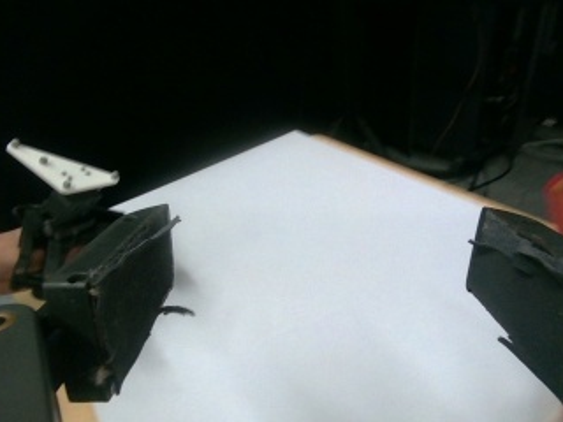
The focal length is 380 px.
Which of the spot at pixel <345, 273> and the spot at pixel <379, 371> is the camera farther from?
spot at pixel <345, 273>
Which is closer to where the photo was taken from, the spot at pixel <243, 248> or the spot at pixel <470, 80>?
spot at pixel <243, 248>
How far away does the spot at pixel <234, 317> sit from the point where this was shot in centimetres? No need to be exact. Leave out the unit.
40
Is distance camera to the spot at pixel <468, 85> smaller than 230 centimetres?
Yes
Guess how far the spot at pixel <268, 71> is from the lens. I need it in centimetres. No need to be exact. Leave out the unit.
148
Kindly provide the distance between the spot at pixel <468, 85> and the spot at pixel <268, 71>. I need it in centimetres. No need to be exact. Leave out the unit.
76
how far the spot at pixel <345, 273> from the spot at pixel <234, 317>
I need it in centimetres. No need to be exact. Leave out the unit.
13
